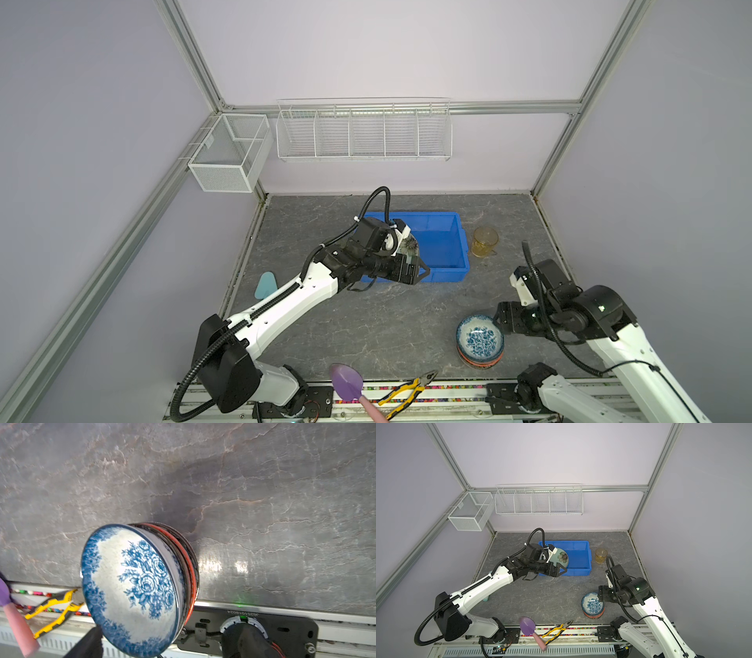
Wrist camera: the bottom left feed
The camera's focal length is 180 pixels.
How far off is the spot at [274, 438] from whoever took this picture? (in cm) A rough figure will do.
Roughly 24 centimeters.
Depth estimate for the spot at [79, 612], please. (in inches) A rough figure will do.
I'd estimate 13 inches.
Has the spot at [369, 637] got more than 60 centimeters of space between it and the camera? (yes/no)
no
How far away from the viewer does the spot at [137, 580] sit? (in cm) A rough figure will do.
18 centimeters, roughly.
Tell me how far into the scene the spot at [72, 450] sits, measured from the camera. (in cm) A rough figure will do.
I'd say 26 centimeters.
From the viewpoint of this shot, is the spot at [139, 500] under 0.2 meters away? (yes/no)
no
